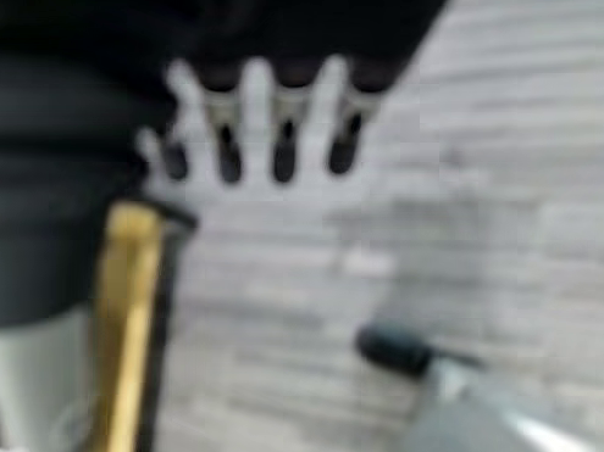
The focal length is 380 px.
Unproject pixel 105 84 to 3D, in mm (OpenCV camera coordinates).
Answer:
(-38, -28, 73)

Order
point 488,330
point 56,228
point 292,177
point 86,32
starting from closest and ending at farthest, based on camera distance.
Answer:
point 86,32
point 56,228
point 292,177
point 488,330

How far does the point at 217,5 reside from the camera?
7.6cm

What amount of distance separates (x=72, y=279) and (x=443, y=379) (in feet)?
1.406

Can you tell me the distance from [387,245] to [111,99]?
1.979 feet

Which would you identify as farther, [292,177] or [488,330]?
[488,330]

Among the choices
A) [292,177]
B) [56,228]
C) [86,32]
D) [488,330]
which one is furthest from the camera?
[488,330]

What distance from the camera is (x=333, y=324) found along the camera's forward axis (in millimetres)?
643

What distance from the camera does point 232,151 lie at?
0.147 m

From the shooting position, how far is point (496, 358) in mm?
586

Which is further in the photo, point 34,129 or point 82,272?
point 82,272

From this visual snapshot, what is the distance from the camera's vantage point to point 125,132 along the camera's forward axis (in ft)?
0.275

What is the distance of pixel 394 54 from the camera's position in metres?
0.094

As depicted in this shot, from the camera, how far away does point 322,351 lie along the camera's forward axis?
639 millimetres

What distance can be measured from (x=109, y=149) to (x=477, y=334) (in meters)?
0.626

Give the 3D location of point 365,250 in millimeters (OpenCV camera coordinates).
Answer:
(105, 41, 654)

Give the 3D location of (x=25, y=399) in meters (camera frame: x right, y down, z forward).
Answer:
(-0.095, 0.060, 0.122)

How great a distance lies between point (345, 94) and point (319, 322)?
567 mm

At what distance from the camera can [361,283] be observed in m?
0.647

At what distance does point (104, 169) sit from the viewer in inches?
3.43

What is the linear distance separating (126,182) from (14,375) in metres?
0.079

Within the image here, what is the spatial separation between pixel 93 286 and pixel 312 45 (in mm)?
99

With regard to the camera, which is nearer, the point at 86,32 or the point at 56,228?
the point at 86,32
